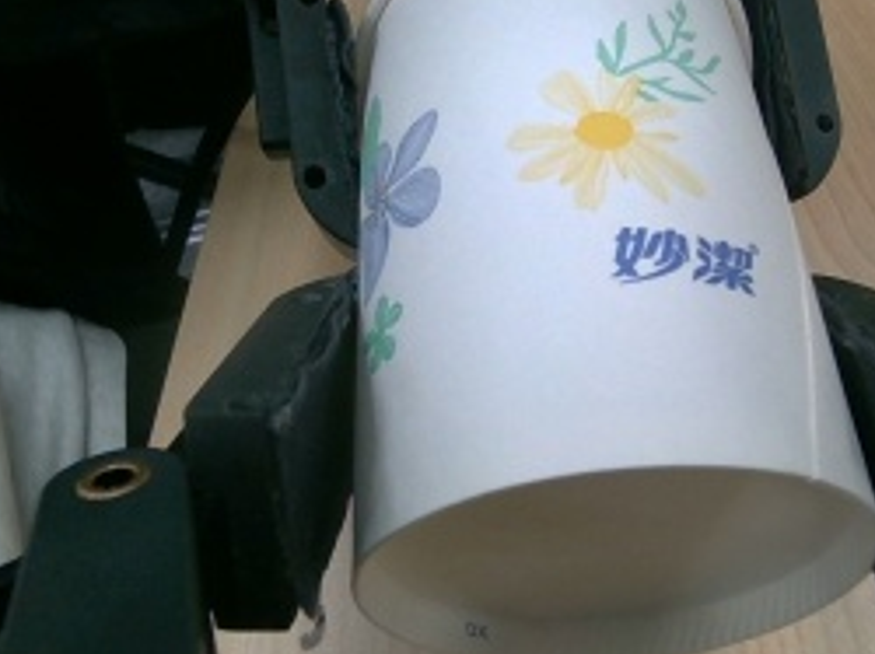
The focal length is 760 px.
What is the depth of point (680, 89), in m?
0.092
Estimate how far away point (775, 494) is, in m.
0.073
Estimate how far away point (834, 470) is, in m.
0.069
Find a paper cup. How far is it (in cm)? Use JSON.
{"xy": [614, 498], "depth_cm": 7.0}
